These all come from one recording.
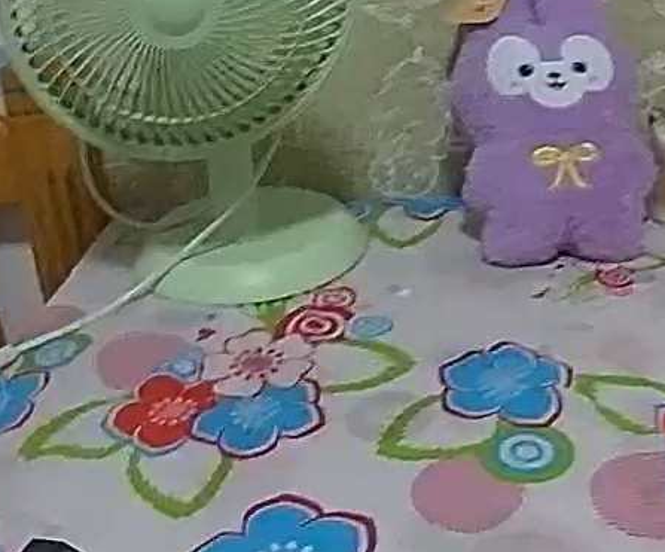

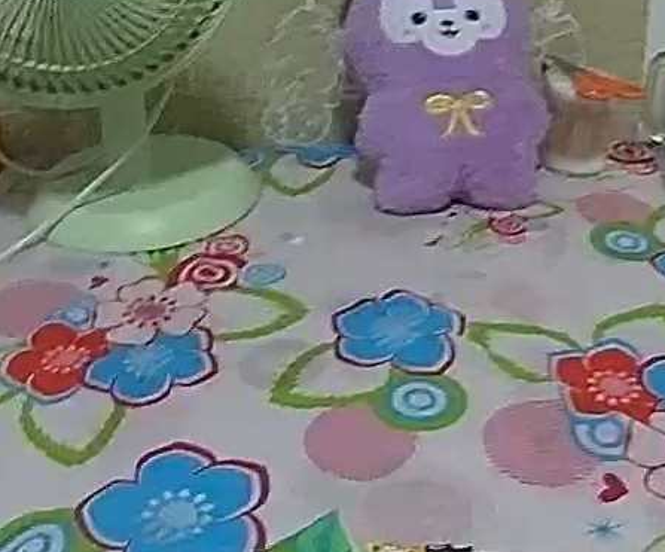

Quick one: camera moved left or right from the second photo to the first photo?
left
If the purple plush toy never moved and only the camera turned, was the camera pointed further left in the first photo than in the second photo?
yes
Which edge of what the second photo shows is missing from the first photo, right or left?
right
